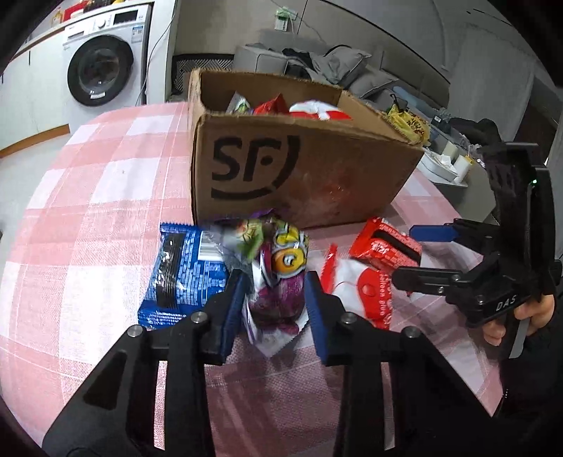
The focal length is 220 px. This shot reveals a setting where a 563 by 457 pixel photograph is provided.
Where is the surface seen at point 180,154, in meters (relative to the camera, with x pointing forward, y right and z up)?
(0.326, -0.160, 0.111)

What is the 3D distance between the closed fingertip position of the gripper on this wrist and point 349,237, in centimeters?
12.8

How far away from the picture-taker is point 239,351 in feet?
0.44

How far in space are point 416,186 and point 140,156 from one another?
0.51 meters

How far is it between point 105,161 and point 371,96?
8.632 ft

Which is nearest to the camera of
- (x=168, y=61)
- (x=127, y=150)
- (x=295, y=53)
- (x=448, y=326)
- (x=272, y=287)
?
(x=272, y=287)

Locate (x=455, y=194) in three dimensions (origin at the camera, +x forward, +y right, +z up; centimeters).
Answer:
(102.6, 113.3, 16.5)

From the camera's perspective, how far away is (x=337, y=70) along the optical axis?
1762 millimetres

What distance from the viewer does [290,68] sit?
1.46 m

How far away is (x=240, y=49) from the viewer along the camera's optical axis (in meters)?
1.63

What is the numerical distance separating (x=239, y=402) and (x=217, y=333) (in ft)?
0.30

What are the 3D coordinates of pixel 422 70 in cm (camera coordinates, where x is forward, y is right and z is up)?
(235.6, 247.0, 254.5)

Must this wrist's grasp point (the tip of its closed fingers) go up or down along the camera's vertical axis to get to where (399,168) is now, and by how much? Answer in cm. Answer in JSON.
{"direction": "up", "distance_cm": 9.0}

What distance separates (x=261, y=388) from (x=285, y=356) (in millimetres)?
30

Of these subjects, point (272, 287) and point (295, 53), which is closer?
point (272, 287)

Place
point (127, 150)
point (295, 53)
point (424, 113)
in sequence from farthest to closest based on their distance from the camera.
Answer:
1. point (424, 113)
2. point (295, 53)
3. point (127, 150)

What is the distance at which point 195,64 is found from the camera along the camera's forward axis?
1807 mm

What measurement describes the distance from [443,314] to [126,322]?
12.77 inches

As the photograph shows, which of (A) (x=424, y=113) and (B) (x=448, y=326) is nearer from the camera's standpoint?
(B) (x=448, y=326)

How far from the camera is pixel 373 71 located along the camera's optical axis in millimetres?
1895

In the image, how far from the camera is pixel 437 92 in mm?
2753

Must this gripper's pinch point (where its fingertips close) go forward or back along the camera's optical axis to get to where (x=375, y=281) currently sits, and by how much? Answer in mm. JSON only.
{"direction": "forward", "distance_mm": 33}

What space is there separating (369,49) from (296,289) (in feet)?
10.61

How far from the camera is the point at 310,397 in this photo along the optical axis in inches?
4.59

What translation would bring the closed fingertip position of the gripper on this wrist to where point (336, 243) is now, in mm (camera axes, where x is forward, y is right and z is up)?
(86, 62, 12)

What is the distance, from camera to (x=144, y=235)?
0.692 ft

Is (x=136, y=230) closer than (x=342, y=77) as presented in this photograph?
Yes
